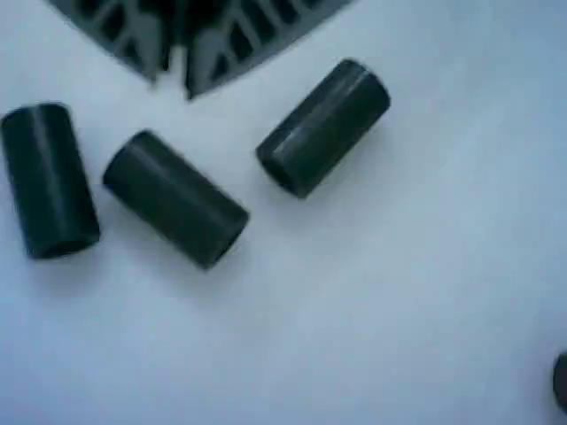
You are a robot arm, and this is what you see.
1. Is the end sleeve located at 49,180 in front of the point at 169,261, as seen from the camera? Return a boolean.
true
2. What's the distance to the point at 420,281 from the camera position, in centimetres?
16.9 centimetres
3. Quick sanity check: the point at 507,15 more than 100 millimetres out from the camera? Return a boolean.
true
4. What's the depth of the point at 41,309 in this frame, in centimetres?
16.1 centimetres
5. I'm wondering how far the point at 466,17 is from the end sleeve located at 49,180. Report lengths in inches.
6.3 inches
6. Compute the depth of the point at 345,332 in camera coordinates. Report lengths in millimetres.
170 millimetres
